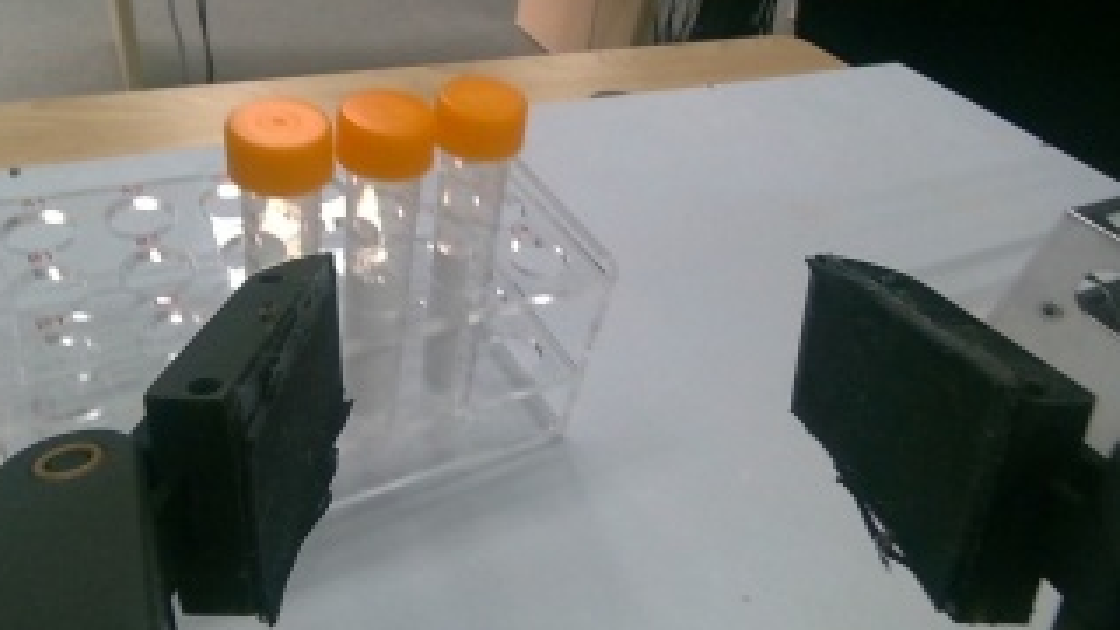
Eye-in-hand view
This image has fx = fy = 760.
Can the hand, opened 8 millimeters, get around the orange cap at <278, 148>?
no
